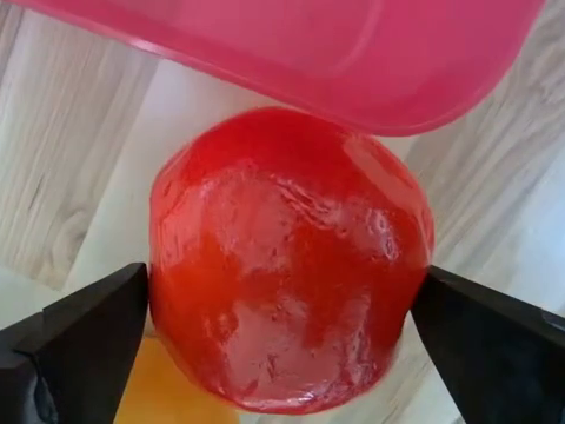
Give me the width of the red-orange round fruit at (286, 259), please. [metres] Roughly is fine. 0.06m
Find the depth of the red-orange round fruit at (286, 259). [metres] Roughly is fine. 0.08m
